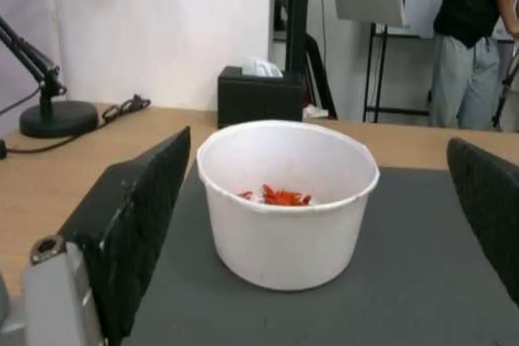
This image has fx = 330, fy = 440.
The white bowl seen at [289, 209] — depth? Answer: 13 inches
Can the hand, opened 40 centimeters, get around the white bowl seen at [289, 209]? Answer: yes
